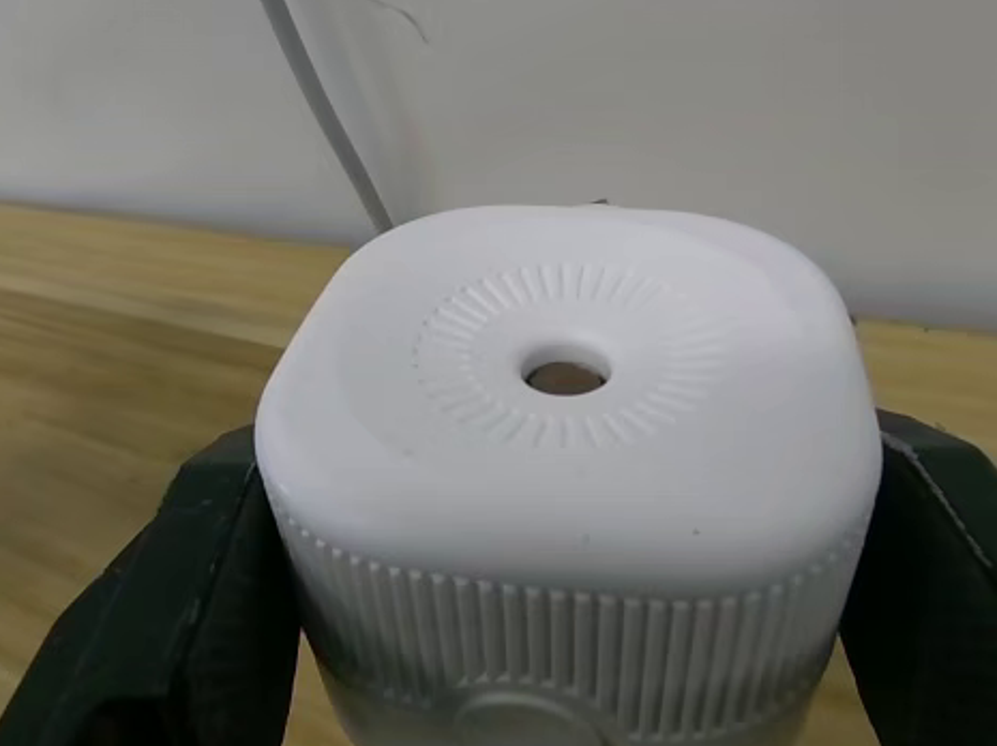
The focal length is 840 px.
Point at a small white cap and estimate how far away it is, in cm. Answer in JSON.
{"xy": [575, 597], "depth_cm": 6.3}
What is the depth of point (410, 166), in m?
0.32
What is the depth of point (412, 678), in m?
0.07
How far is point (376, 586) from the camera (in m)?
0.07
